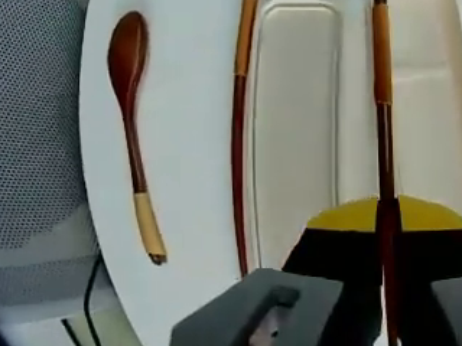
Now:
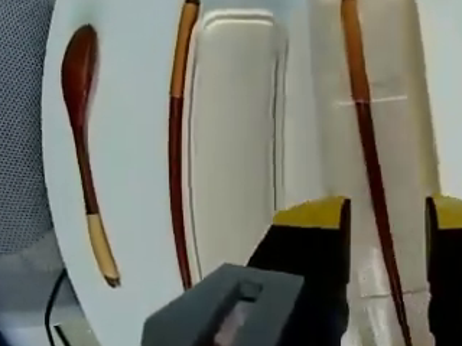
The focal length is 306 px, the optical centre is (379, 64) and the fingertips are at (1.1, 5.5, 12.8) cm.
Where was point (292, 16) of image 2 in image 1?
[349, 6]
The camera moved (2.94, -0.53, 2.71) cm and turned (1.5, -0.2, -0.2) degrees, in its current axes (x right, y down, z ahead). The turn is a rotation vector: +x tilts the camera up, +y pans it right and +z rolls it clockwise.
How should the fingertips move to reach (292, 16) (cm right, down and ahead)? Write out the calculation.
In image 1: (349, 6)
Lens distortion: small
Without the rotation = (349, 6) rotated by (-1.5, 0.2, 0.2) degrees = (350, 14)
Disparity in x = 350 − 292 = 58 px
Pixels from centre = 350 − 379 = -29 px
Depth = (focal length × move right − pixels from centre × move ahead) ÷ disparity = (306 × 2.94 − (-29) × 2.71) ÷ 58 = (899.64 − (-78.59)) ÷ 58 = 978.23 ÷ 58 = 16.9 cm
Right of the camera ≈ -5.0 cm
Down from the camera ≈ -2.7 cm
From the fingertips = (right, down, depth) − fingertips = (-5.0, -2.7, 16.9) − (1.1, 5.5, 12.8) = (-6.1, -8.2, 4.1) cm
Between the fingers? no
